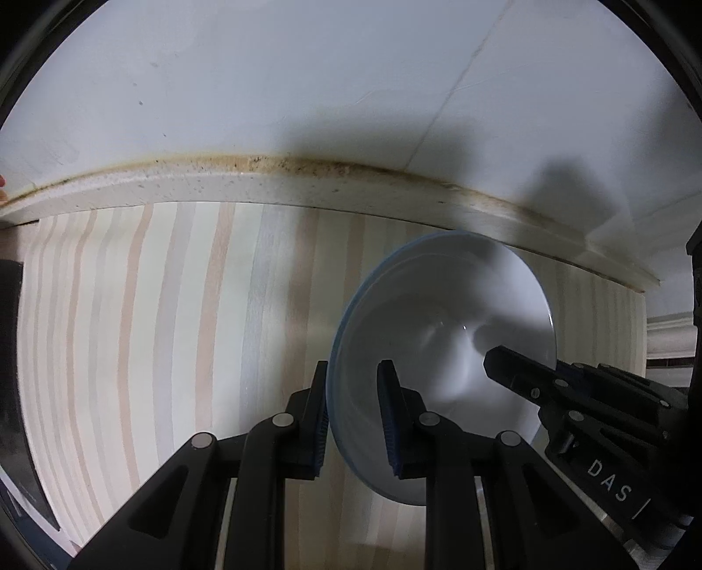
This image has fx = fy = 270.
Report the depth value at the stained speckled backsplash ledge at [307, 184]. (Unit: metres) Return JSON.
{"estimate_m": 0.183}
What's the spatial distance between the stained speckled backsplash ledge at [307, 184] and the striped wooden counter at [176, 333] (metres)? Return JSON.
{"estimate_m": 0.154}
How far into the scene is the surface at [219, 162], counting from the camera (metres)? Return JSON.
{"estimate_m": 0.167}
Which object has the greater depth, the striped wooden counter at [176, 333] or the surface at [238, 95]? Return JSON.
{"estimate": "striped wooden counter at [176, 333]"}
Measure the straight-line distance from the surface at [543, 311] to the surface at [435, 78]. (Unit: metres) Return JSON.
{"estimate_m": 0.138}
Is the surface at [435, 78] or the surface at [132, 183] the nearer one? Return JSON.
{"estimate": "surface at [435, 78]"}
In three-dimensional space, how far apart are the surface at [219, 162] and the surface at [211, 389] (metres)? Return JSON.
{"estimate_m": 0.172}
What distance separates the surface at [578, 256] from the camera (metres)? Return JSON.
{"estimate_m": 0.231}
